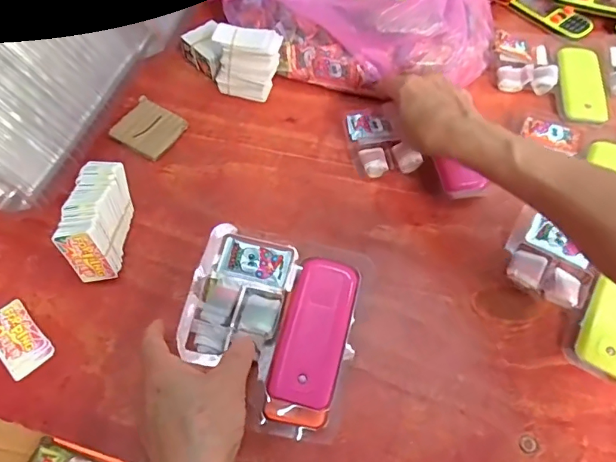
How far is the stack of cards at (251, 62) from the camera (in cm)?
47.3
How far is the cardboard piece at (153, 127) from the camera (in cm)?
46.8
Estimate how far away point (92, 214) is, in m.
0.36
